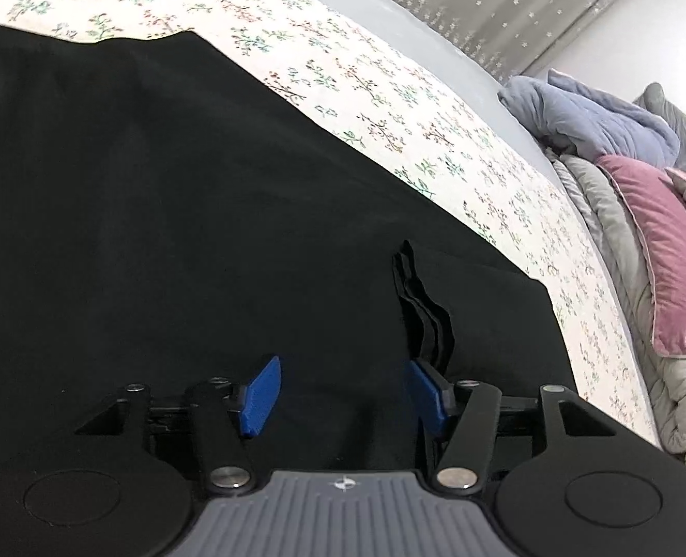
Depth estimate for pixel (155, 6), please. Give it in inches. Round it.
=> 10 in
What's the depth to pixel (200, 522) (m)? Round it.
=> 0.05 m
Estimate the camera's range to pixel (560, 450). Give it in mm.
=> 61 mm
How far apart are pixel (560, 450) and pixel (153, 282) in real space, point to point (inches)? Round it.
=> 6 in
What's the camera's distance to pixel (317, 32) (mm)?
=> 403 mm
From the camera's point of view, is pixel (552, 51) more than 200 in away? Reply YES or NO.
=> NO
